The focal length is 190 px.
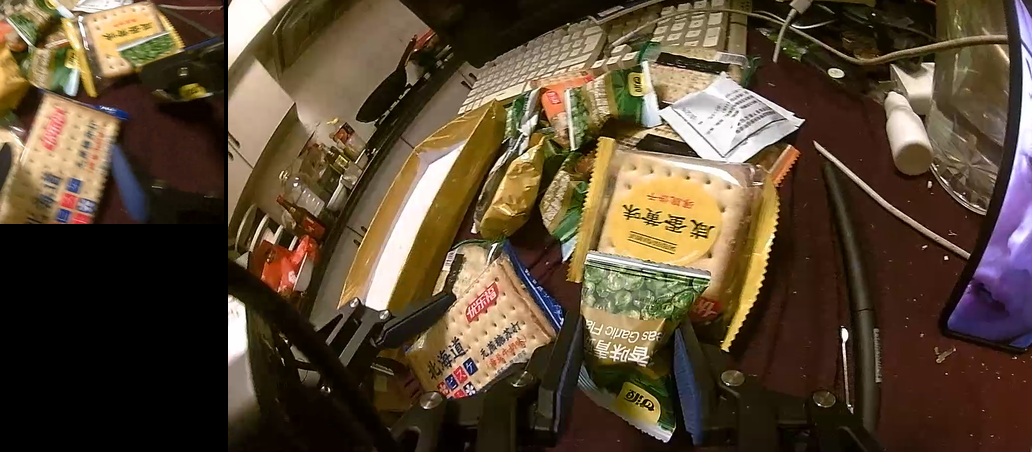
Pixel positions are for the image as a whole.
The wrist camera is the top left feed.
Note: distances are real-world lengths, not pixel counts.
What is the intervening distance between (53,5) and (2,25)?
0.07m

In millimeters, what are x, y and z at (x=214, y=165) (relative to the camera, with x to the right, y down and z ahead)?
(79, 39, 121)

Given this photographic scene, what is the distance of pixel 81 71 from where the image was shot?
0.526ft

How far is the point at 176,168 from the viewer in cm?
12.5

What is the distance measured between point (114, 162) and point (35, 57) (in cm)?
12.1

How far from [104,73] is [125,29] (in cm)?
4.5

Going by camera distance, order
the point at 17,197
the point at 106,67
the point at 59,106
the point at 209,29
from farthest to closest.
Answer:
the point at 209,29 > the point at 106,67 > the point at 59,106 > the point at 17,197

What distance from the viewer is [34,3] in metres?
0.18

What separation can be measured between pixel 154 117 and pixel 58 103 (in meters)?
0.07

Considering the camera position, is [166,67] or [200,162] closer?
[166,67]

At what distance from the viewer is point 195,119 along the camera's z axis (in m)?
0.14

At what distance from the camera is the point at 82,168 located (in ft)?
0.37

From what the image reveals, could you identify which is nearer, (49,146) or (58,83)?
(49,146)

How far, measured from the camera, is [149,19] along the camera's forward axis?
0.516ft

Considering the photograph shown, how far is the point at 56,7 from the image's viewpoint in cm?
19.4

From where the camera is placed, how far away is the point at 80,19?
160mm

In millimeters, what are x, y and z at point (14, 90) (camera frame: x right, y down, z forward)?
(-80, -17, 139)
